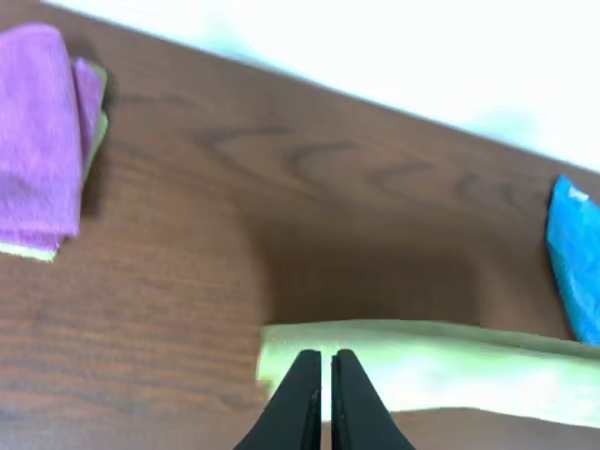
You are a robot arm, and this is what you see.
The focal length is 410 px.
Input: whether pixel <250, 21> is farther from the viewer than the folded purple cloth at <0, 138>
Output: Yep
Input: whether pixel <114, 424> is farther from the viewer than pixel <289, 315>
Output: Nope
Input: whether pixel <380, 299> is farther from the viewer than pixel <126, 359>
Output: Yep
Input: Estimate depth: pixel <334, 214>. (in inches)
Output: About 17.6 inches
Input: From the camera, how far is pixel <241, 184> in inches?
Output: About 16.3 inches
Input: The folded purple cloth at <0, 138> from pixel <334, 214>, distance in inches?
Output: About 11.6 inches
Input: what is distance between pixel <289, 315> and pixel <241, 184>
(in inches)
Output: About 5.5 inches
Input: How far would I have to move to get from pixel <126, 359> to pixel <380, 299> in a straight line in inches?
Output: About 10.0 inches
